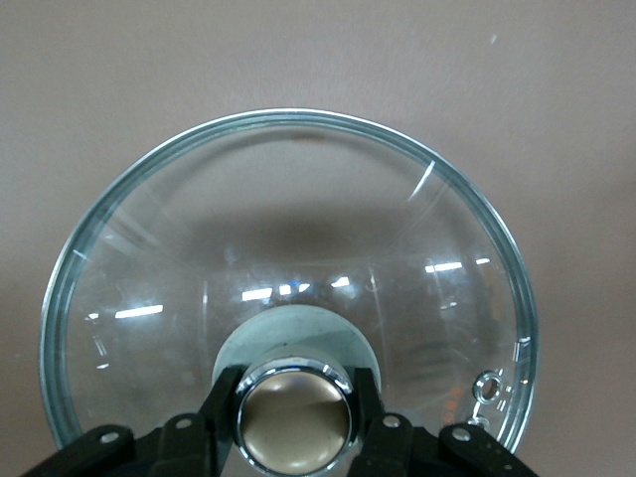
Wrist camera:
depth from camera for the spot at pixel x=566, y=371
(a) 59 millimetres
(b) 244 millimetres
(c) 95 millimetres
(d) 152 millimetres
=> (b)
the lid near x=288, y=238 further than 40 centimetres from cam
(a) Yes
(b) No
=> (b)
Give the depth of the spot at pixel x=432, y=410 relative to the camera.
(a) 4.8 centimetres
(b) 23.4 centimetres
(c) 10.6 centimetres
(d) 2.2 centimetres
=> (b)
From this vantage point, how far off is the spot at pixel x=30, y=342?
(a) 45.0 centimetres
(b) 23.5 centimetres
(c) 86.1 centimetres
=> (b)
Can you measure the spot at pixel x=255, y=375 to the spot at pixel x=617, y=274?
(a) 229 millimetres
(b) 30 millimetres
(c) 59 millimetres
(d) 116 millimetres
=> (a)
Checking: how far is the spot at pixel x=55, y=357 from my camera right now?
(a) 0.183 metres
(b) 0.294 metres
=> (a)
